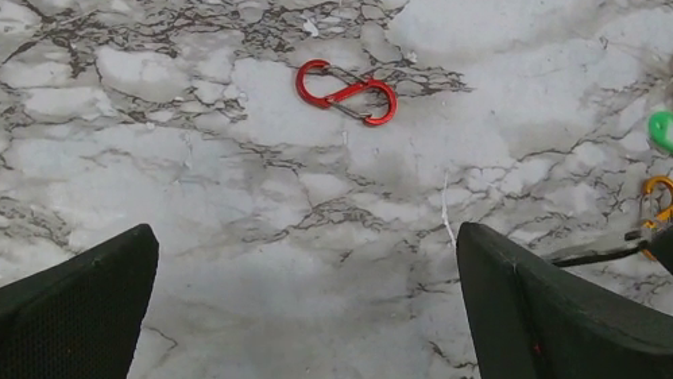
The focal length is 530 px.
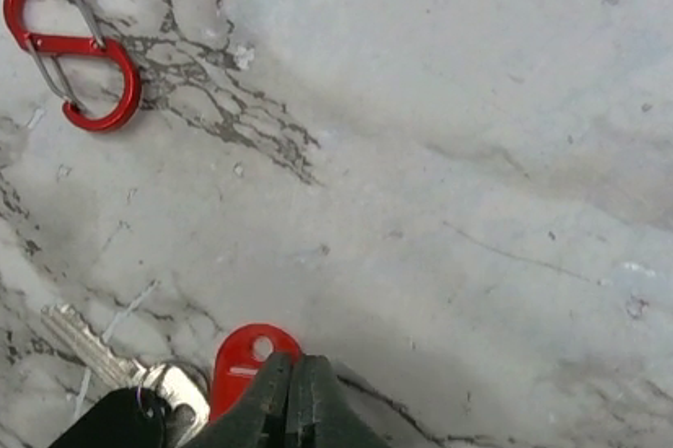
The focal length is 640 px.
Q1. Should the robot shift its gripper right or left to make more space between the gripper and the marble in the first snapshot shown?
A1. Right.

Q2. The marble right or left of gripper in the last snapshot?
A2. Right.

